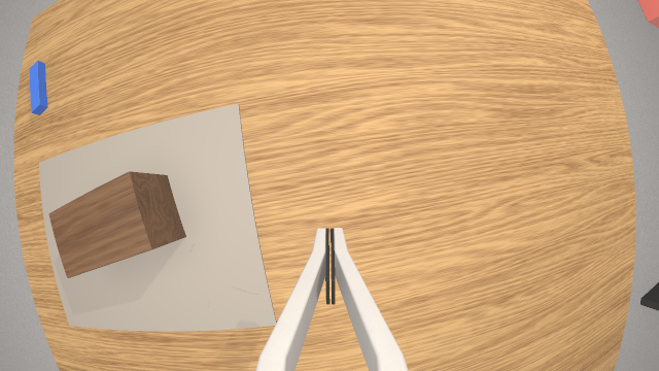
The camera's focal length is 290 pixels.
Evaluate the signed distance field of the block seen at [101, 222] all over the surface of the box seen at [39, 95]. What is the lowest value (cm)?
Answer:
16.1 centimetres
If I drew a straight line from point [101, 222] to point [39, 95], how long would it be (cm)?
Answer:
23.6 centimetres
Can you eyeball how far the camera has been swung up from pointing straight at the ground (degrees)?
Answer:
3°
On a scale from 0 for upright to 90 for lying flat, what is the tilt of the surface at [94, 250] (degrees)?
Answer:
90°
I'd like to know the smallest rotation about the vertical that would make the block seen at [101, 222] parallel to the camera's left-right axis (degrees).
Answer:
19°
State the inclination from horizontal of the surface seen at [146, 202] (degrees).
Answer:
90°
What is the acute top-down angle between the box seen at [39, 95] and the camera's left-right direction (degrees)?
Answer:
66°
